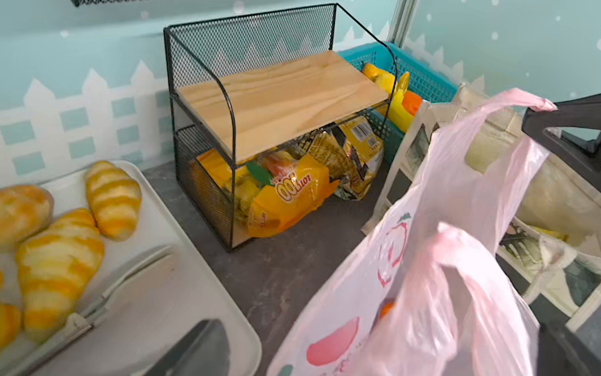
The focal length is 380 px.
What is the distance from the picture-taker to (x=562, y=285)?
406 mm

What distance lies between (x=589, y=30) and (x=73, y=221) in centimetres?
82.5

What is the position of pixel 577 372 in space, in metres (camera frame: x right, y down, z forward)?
(0.055, 0.035, 0.072)

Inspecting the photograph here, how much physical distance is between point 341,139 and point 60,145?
0.40 meters

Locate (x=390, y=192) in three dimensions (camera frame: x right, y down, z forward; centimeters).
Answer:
(14.0, 0.5, 57.1)

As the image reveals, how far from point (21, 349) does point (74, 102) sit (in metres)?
0.28

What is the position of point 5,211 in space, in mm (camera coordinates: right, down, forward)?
(-336, 18, 539)

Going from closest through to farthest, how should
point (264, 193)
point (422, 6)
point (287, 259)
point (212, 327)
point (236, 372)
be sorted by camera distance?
point (212, 327), point (236, 372), point (264, 193), point (287, 259), point (422, 6)

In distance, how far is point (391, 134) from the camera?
67.1cm

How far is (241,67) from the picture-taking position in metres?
0.69

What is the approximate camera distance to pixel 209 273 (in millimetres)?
556

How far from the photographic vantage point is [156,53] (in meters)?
0.60

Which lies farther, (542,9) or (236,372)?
(542,9)

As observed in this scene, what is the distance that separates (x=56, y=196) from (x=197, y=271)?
0.22m

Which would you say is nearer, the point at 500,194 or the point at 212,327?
the point at 212,327

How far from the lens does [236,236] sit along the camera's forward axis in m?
0.59

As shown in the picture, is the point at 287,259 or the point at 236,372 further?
the point at 287,259

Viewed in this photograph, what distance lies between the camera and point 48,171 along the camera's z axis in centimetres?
62.8

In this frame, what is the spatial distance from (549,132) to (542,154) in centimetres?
2.2

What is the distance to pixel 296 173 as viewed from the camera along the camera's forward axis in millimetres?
588

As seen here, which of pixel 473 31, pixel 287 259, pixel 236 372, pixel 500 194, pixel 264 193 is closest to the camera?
pixel 500 194

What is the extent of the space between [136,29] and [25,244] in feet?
0.91

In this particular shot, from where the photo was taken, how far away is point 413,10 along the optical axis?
0.83 meters
